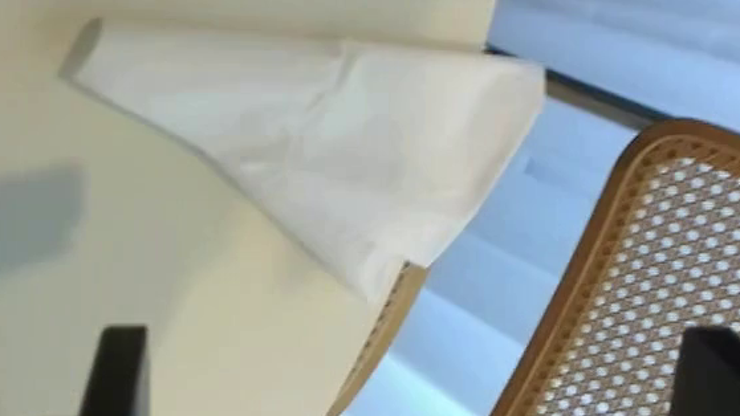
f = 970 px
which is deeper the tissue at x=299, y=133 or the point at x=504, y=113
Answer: The point at x=504, y=113
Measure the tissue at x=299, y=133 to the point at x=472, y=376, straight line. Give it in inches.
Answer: 35.5 in
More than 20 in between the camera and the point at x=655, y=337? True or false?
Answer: True
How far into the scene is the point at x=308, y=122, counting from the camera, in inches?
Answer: 16.3 in
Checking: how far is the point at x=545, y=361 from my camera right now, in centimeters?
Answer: 86.1 cm
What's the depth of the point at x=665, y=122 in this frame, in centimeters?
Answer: 83.8 cm
